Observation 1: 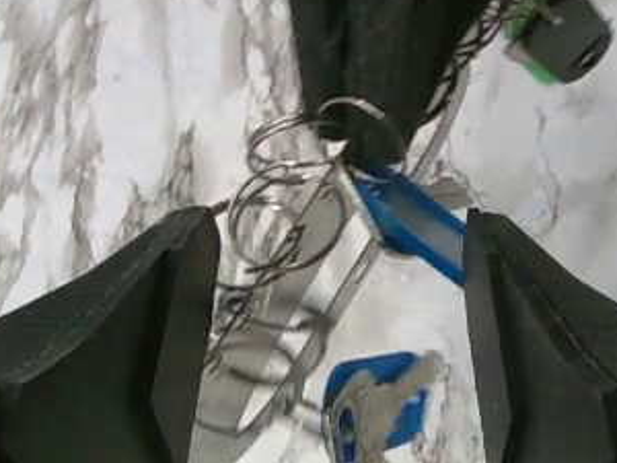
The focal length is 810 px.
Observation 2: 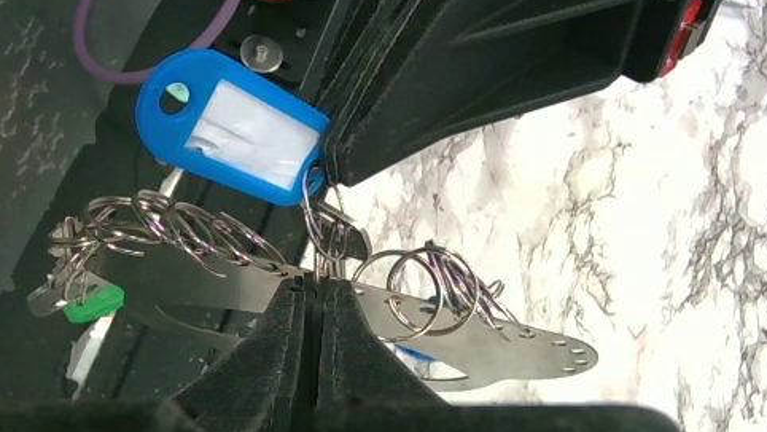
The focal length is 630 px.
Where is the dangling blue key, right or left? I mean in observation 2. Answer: left
